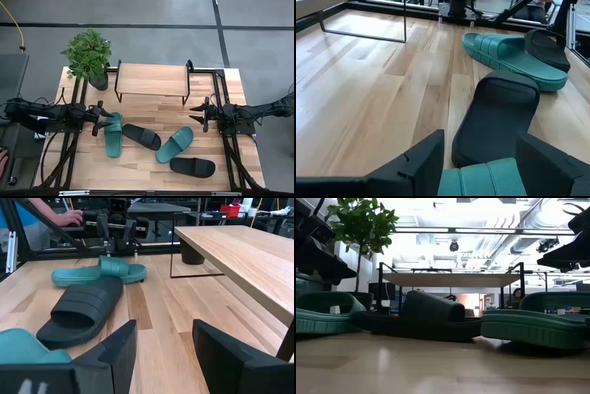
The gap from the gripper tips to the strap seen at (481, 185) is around 5.9cm.
